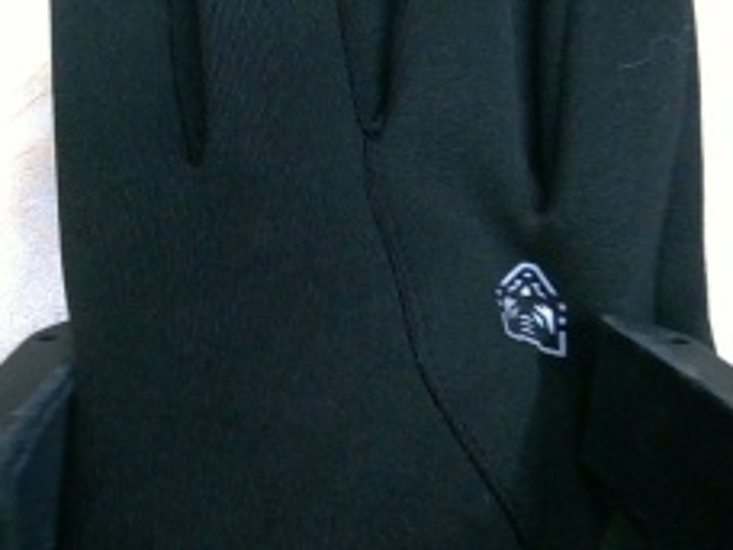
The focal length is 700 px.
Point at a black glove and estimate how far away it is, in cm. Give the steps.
Location: (380, 165)
Endpoints: (71, 318), (704, 314)
Span in pixels = √((704 − 71)² + (318 − 314)²) = 633 px
Actual span ≈ 8.7 cm
Depth = focal length × actual span ÷ span in pixels = 700 × 8.7 ÷ 633 = 9.6 cm
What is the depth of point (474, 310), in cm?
9.3
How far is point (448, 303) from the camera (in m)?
0.091
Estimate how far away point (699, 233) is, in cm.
10.3
